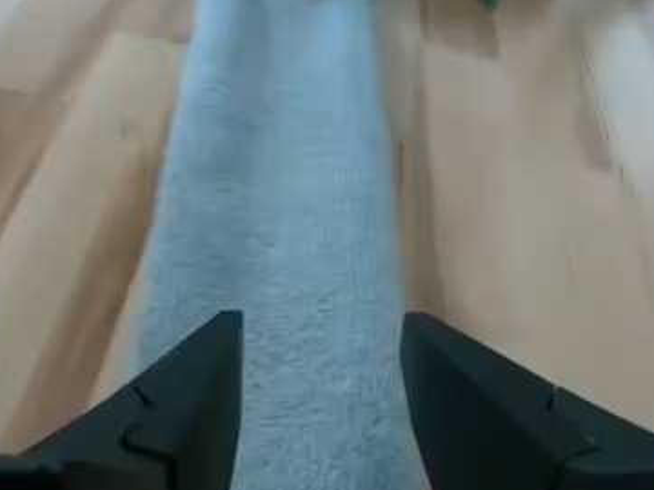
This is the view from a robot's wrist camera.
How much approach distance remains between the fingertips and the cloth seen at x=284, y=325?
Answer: 2 inches forward.
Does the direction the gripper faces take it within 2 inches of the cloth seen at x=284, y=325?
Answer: Yes.
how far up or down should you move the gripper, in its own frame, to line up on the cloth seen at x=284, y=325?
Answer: 1 inch down.
